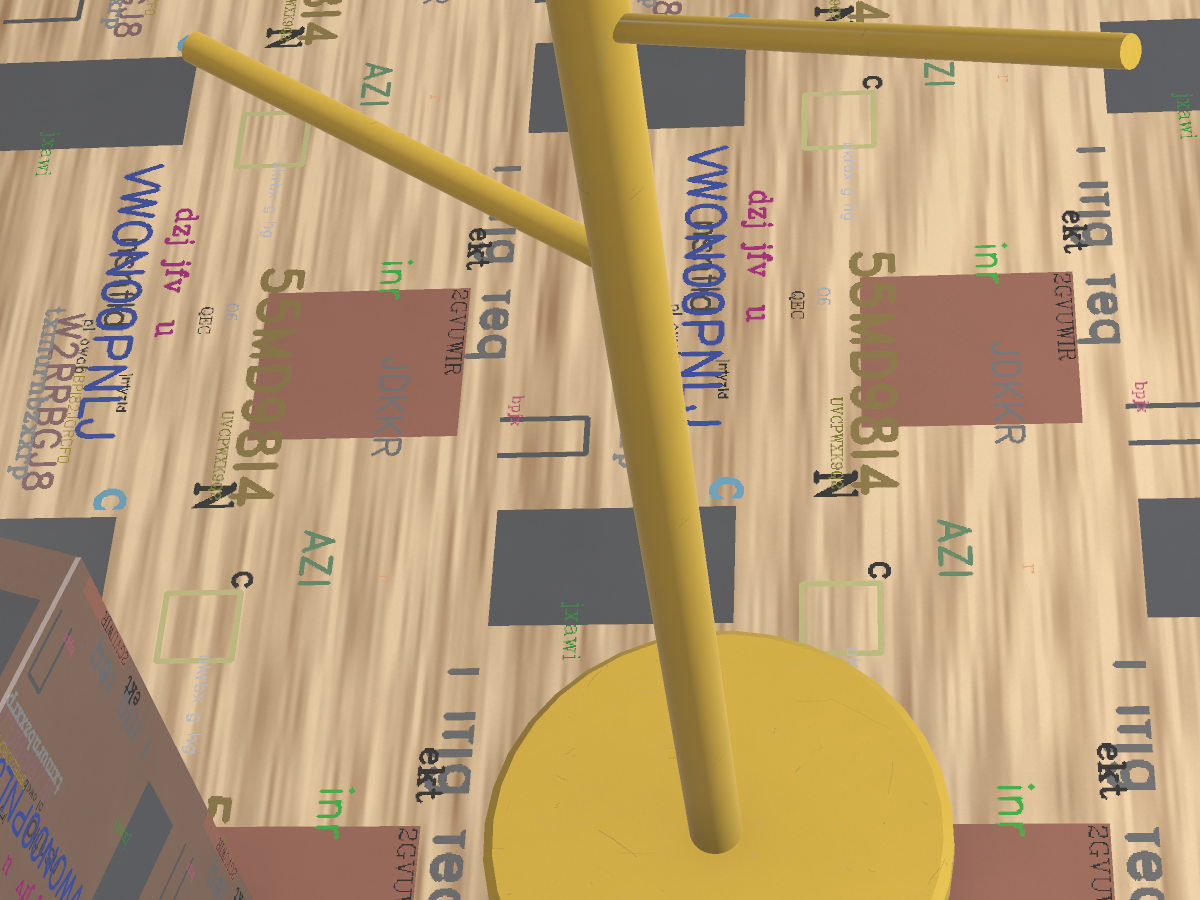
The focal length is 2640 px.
Operator: Which has the larger depth value, the surface at [687, 586] or the surface at [1005, 561]?
Robot: surface at [1005, 561]
Operator: Could you tell me how far apart the surface at [142, 735] and the surface at [644, 807] really are in centimetres?
Robot: 16.7
Operator: In the actual world, the surface at [841, 44] is how far from the surface at [106, 775] in centimetres?
Robot: 29.8
Operator: the surface at [106, 775] vs the surface at [604, 773], which is further away
Robot: surface at [604, 773]
Operator: In terms of distance to the camera, which is greater: the surface at [644, 807] or the surface at [841, 44]?
Robot: surface at [644, 807]
Operator: What depth would a depth sensor at the camera report for the surface at [142, 735] in centimetres?
Robot: 65.6
